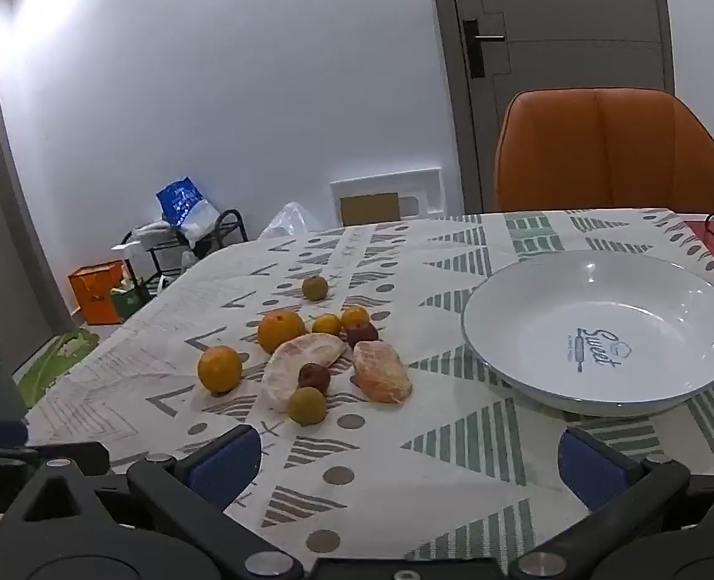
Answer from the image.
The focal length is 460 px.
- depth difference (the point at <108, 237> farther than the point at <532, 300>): 1.97 metres
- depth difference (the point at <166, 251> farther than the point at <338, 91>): 0.45 metres
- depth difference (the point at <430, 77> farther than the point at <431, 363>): 1.27 metres
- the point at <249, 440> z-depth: 0.12 metres
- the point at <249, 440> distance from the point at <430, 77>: 1.74 metres
